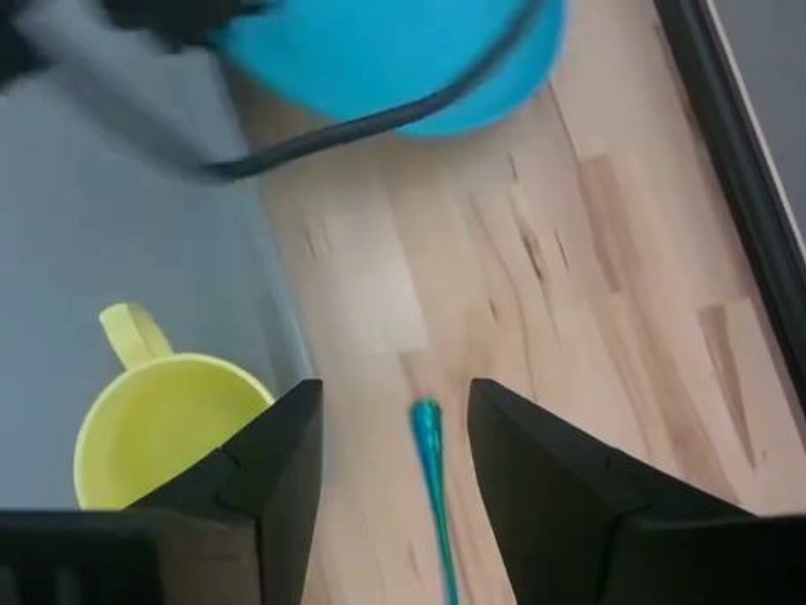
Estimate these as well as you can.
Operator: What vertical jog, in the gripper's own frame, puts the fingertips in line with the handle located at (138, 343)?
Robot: down: 4.2 centimetres
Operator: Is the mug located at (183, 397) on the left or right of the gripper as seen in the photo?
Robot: left
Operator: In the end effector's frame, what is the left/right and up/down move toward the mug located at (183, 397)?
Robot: left: 8.9 centimetres and down: 7.9 centimetres
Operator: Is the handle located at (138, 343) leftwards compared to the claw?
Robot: yes
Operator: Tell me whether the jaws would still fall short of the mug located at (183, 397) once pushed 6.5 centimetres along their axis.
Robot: yes
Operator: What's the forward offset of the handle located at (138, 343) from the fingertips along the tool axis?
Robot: about 11.8 centimetres
